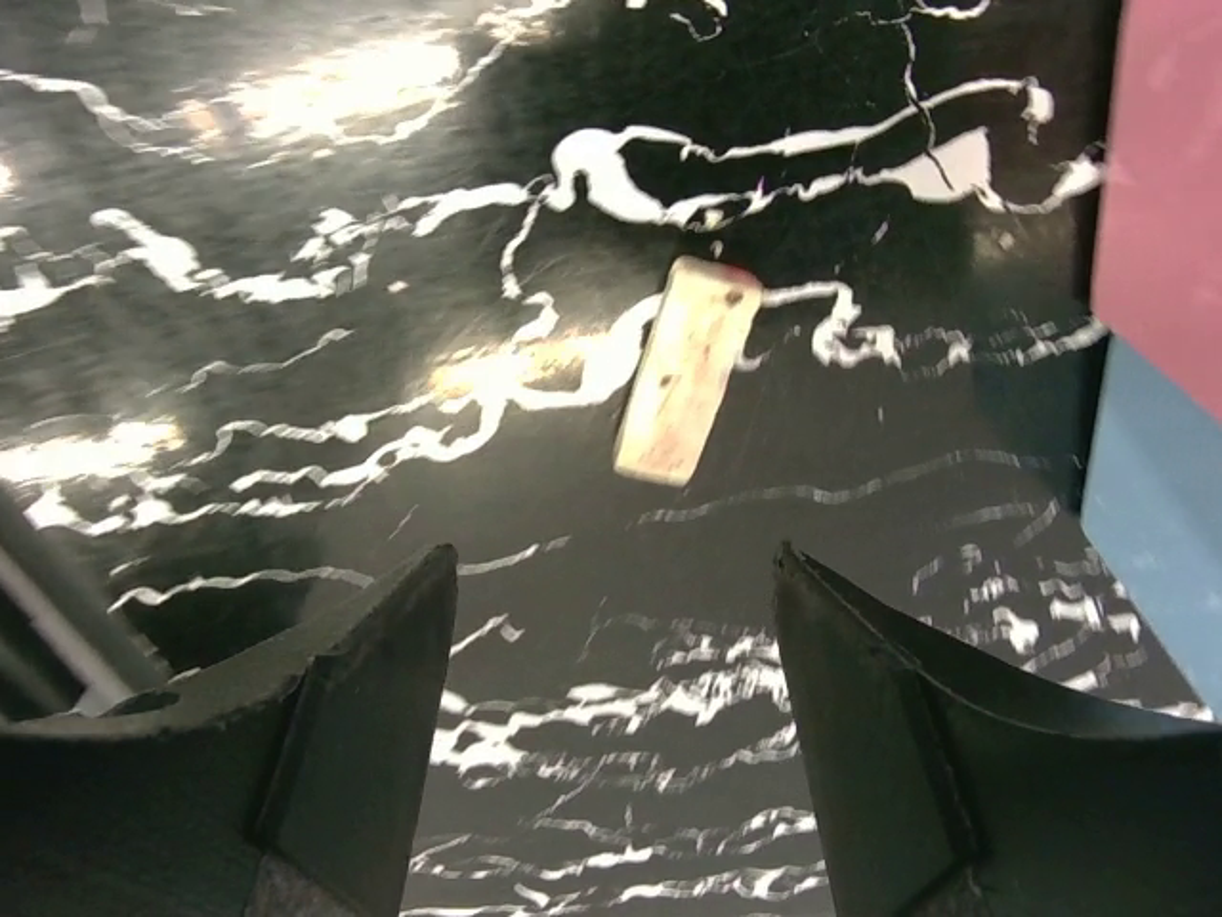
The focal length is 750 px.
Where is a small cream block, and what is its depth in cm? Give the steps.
Location: (688, 396)
Opposite edges: (652, 480), (722, 265)
Size in the image = √((722 - 652)² + (480 - 265)²) = 226 px
Physical size ≈ 5.6 cm
Depth = focal length · physical size / size in the image = 750 · 5.6 / 226 = 18.6 cm
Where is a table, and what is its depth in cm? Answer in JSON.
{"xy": [287, 383], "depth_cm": 18.9}
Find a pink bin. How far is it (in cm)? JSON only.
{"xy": [1169, 172], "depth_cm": 13.8}
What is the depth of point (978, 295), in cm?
17.7
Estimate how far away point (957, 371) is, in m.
0.189
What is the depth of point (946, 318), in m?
0.181
